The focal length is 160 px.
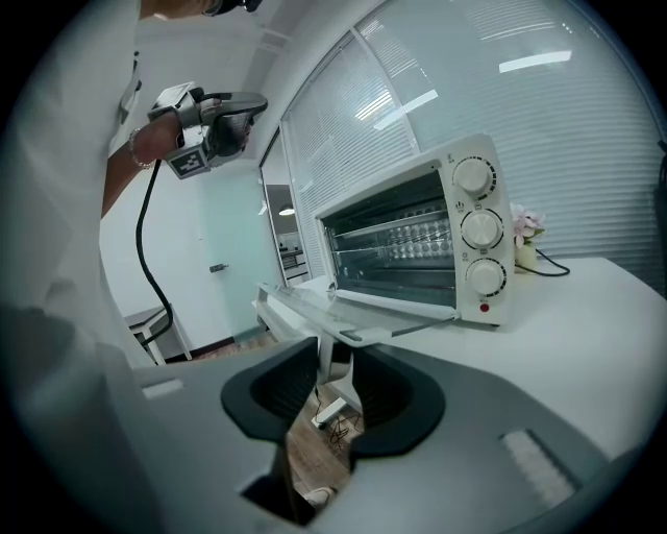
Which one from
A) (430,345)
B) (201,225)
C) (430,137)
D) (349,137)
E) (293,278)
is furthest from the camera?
(293,278)

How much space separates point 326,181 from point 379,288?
2.964 feet

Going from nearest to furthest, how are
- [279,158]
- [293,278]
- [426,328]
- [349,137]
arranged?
[426,328], [349,137], [279,158], [293,278]

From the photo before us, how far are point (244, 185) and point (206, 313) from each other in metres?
1.853

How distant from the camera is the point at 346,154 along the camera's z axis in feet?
2.737

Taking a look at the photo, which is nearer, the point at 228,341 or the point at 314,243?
the point at 314,243

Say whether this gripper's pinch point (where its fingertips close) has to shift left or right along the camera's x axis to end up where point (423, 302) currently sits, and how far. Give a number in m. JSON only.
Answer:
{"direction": "right", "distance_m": 0.167}

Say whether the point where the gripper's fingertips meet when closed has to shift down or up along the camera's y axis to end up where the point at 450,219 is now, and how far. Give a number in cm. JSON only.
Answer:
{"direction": "up", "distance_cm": 11.1}

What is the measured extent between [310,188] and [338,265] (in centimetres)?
96.2

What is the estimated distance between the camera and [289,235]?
2.634 meters

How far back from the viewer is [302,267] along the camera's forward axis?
2.831 metres

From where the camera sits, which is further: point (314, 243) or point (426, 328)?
point (314, 243)

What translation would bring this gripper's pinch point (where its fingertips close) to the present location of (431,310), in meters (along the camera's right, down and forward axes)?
(0.170, 0.030, 0.134)

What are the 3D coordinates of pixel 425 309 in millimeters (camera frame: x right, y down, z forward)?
(157, 84, 251)

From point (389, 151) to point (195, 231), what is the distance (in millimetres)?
2314

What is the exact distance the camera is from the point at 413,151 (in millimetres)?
544

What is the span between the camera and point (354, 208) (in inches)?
14.33

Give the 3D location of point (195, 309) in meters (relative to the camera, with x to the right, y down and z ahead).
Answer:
(-1.845, 0.613, 1.581)

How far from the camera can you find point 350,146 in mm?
797

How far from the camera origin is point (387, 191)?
267 mm

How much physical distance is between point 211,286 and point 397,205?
2.282 m

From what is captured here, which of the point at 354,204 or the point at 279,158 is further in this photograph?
the point at 279,158

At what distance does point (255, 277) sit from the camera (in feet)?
6.559

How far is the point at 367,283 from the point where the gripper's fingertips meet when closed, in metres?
0.367

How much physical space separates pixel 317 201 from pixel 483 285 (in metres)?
1.164

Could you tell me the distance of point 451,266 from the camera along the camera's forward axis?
0.385 meters

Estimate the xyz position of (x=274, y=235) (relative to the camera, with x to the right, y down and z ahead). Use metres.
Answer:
(-0.908, -0.391, 2.161)
